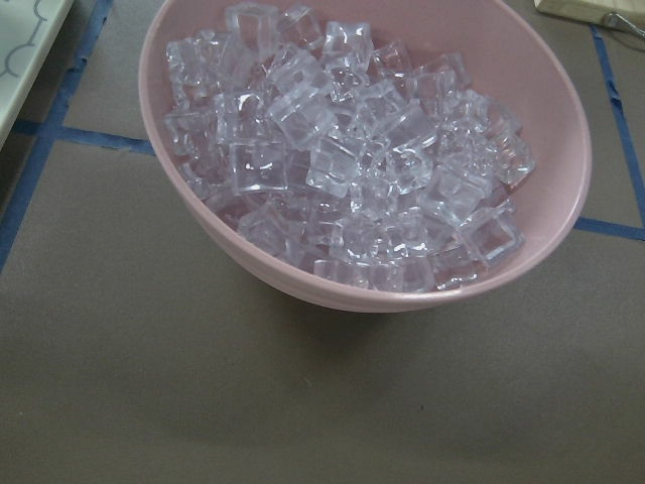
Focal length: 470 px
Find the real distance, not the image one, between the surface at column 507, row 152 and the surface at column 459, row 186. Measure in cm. 3.8 cm.
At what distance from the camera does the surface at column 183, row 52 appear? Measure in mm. 216 mm.
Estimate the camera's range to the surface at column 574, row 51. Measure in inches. 15.8 in.
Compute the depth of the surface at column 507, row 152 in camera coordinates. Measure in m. 0.248 m.
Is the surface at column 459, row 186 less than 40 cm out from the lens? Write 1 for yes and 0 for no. 1
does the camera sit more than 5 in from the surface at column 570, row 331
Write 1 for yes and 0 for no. 1
